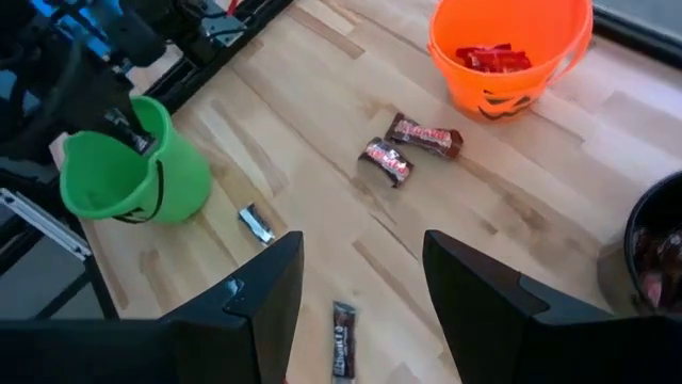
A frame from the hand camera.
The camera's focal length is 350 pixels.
Question: If you ran np.fliplr on the photo, which side would the orange cup appear on, right or left?
Answer: left

Question: Could the gripper sweep through the whole right half of the photo and hit the orange cup?
Answer: yes

